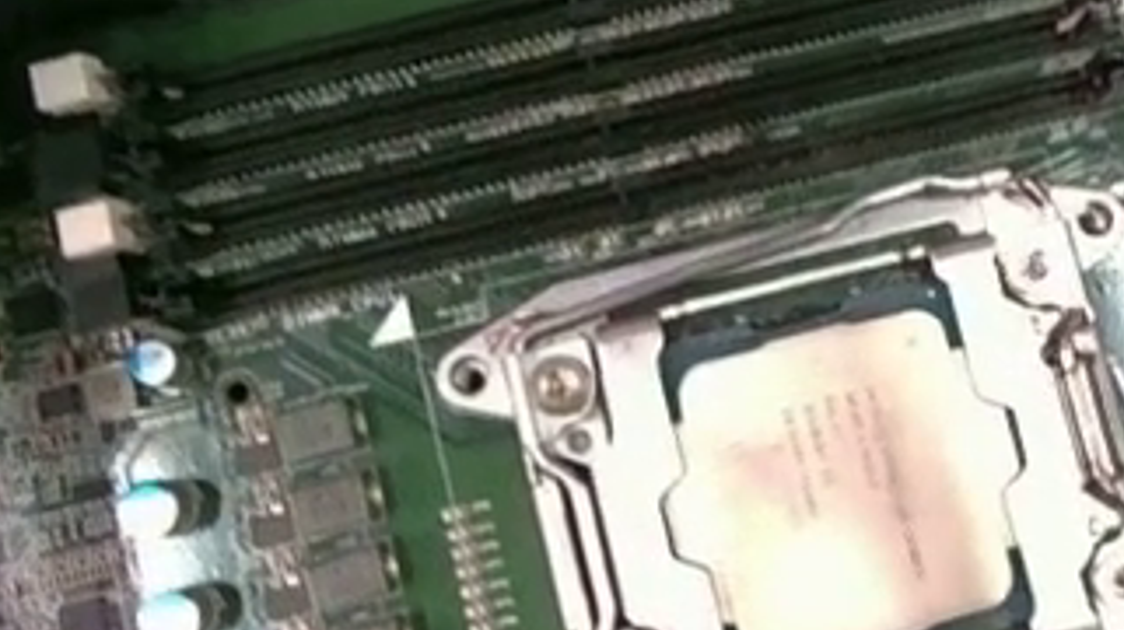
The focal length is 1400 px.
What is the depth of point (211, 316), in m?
0.194
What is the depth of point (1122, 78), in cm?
19.8
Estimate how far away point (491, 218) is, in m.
0.199
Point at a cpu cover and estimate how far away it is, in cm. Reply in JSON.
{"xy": [600, 558], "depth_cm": 19.1}
